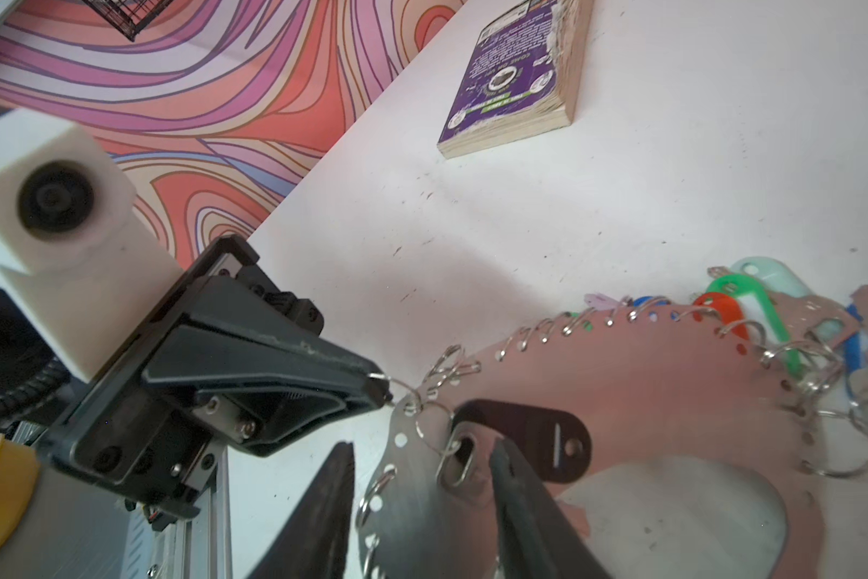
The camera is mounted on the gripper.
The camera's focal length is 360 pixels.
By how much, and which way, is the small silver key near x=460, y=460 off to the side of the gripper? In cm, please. right by 1.5
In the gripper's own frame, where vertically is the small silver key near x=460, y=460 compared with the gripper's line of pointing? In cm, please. down by 2.2
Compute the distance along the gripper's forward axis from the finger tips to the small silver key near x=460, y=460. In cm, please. 1.5
